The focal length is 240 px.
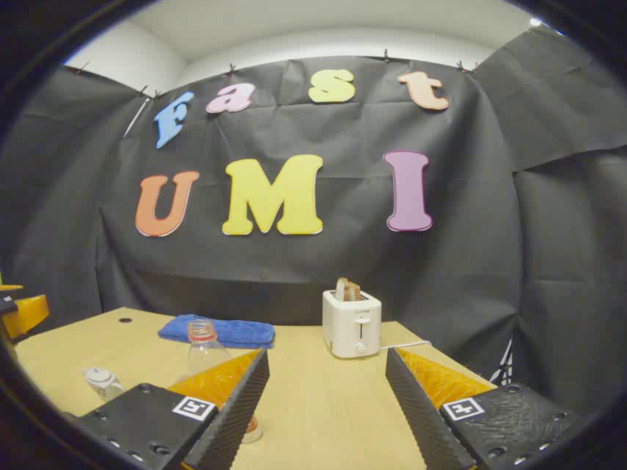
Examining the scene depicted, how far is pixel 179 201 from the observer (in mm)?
846

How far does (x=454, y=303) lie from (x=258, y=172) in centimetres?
84.0

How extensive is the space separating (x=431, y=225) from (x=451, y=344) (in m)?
0.454

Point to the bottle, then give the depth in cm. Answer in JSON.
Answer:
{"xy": [204, 350], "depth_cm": 18.8}

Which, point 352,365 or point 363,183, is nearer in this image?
point 352,365

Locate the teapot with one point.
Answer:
(102,381)

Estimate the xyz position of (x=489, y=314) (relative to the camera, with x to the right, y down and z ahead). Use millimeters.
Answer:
(562, 283, 568)

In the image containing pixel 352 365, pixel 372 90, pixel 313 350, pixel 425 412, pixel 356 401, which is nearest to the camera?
pixel 425 412

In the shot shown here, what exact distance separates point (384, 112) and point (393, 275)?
2.249 ft

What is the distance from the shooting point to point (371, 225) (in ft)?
2.350

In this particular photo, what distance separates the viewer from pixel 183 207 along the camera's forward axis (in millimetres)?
839

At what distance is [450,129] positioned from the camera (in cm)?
68.0

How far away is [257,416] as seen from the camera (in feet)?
0.855

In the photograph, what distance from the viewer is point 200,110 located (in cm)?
93.8

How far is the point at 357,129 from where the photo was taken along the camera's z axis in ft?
2.593

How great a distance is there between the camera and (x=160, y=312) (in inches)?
30.88

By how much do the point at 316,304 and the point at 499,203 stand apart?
2.384ft

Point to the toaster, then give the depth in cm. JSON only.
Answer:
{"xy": [352, 322], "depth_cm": 49.2}

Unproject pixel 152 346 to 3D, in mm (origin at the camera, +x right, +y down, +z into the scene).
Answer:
(-443, 328, 461)

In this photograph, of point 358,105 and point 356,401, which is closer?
point 356,401
